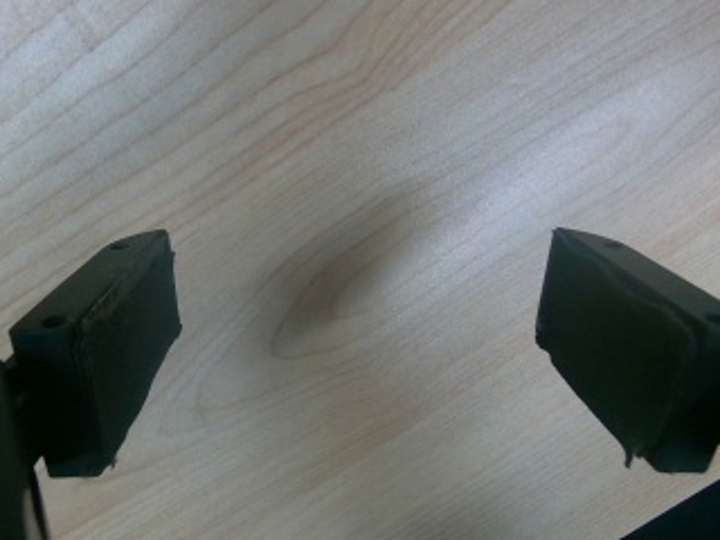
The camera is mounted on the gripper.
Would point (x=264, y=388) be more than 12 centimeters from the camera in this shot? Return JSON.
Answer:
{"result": true}
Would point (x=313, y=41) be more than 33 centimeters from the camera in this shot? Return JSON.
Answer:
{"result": false}
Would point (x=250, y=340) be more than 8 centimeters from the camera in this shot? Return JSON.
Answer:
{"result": true}
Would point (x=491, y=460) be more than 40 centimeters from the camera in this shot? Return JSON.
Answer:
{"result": false}
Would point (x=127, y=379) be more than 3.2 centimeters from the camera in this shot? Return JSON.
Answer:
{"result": true}
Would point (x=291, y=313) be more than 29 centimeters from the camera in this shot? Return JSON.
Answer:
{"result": false}
